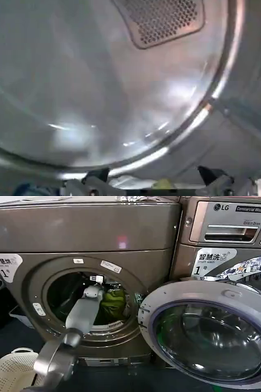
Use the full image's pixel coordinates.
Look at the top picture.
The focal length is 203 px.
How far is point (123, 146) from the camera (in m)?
0.522
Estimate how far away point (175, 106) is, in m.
0.502
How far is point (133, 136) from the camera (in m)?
0.519
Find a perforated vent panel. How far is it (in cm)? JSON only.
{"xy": [161, 15], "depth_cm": 41.6}
